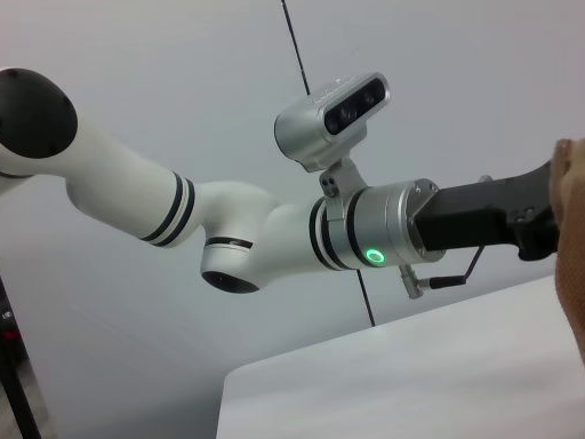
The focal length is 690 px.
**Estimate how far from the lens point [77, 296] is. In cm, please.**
82.0 centimeters

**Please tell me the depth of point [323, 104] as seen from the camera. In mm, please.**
505 millimeters

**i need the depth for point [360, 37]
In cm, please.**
81.0 centimeters

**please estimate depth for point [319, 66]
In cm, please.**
81.4 centimeters

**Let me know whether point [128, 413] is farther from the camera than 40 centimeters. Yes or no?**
yes

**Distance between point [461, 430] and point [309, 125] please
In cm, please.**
25.7 centimeters

